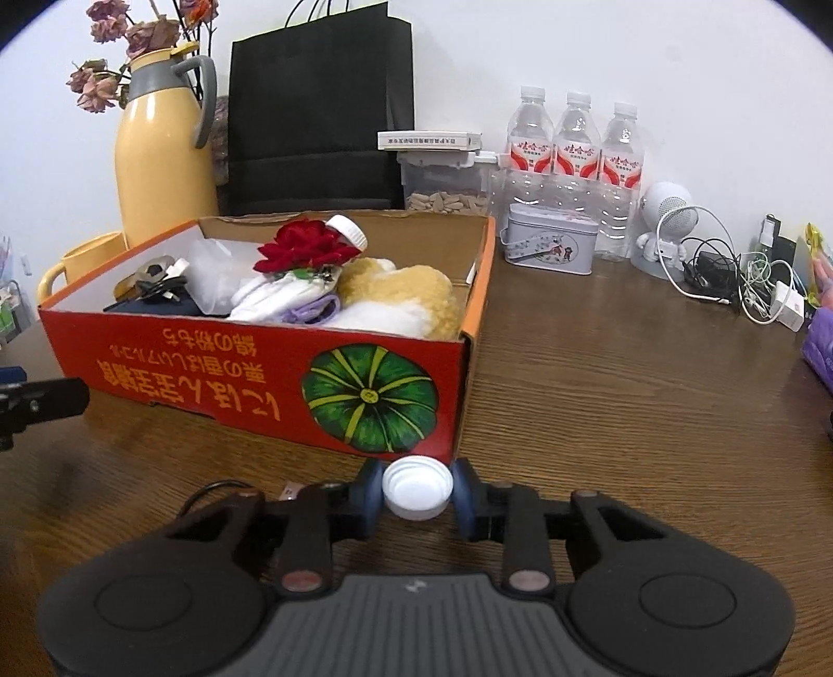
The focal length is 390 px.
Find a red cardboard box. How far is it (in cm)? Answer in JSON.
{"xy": [219, 386], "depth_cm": 17.7}
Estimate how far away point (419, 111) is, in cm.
46.7
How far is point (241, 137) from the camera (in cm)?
43.6
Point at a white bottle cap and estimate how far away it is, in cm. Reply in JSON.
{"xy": [417, 487], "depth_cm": 11.7}
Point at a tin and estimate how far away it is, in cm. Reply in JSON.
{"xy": [552, 245], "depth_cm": 40.5}
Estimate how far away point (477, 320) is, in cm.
14.7
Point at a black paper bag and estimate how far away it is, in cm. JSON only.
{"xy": [318, 110], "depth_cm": 39.8}
